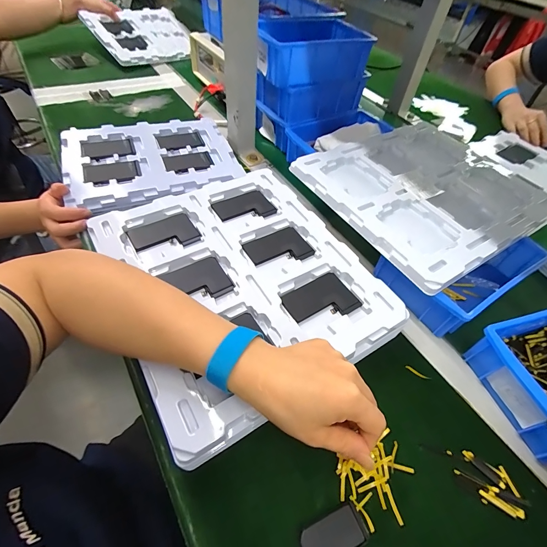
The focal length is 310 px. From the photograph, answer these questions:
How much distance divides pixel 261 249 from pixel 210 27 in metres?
0.66

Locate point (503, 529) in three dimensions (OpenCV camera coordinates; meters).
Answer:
(0.204, 0.226, 0.271)

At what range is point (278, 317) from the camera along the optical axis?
0.33 metres

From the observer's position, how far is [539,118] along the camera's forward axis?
2.360ft

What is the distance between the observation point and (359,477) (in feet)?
0.93

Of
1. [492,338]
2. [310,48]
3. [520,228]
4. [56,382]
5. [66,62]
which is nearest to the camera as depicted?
[492,338]

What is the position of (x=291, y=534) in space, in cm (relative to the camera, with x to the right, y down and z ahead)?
(1.5, 21.5, 25.2)

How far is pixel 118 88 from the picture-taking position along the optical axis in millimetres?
737

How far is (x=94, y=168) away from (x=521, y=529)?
68.2cm

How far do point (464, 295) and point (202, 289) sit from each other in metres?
0.35

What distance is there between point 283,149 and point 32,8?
2.478 feet

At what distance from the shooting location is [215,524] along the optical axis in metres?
0.25

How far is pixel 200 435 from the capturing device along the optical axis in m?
0.26

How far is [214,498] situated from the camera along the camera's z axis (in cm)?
26.6

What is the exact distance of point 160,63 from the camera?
2.698ft

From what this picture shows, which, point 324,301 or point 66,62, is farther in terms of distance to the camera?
point 66,62

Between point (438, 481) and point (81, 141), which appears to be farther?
point (81, 141)

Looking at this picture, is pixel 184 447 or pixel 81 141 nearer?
pixel 184 447

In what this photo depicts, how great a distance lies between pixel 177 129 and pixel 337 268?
0.43m

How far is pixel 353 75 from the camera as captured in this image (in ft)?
1.80

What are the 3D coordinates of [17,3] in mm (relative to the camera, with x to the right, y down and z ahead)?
(-610, -644, 730)

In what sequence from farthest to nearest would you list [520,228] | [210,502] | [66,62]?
[66,62]
[520,228]
[210,502]

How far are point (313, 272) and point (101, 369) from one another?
0.98 metres
